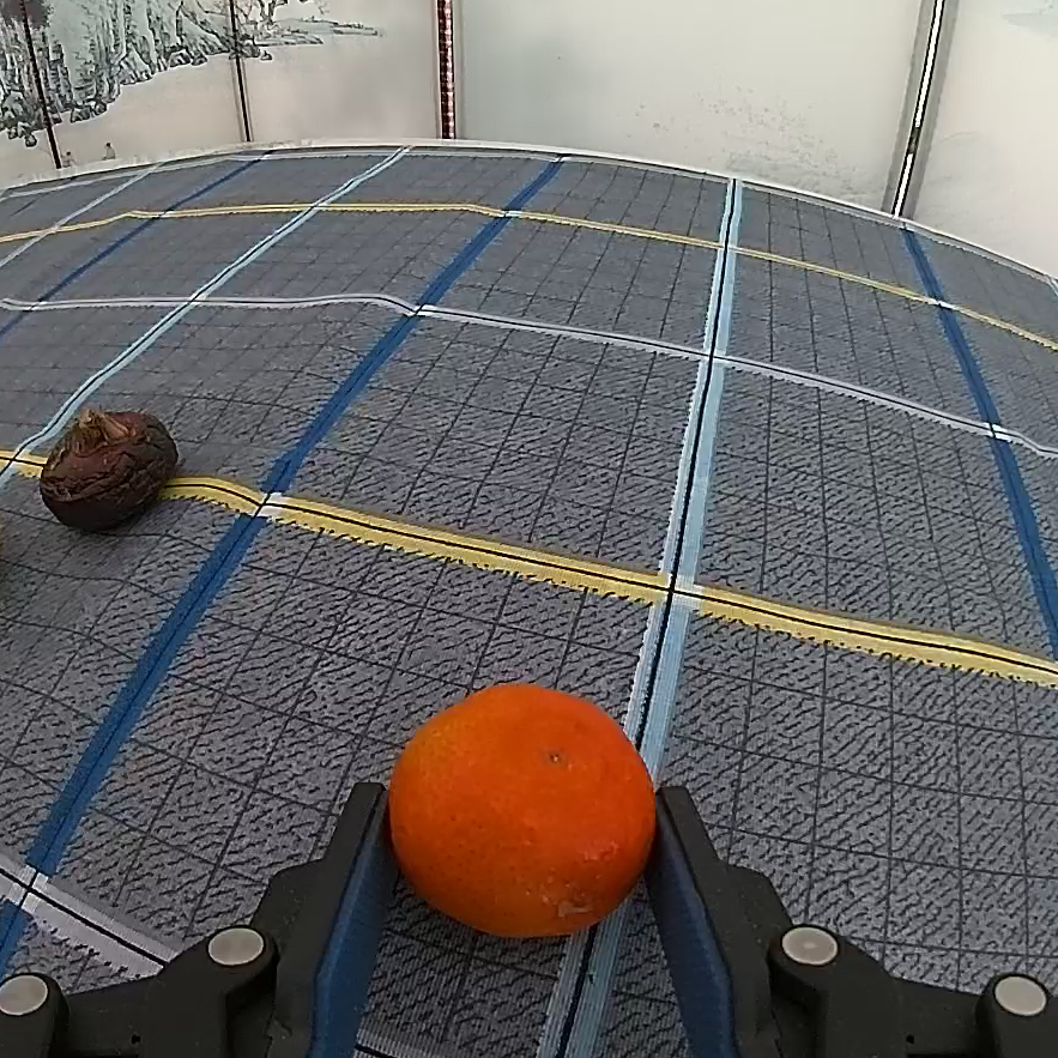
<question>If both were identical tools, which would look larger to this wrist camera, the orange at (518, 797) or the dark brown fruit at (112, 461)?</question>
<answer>the orange</answer>
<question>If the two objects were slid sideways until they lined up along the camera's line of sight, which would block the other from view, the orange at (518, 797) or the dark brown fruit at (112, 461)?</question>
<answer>the orange</answer>
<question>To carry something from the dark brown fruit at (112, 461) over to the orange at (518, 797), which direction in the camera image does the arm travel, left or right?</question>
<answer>right</answer>
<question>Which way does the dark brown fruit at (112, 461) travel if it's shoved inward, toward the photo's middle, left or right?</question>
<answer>right</answer>
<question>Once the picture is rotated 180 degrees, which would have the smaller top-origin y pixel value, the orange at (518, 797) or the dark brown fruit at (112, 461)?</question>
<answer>the orange</answer>
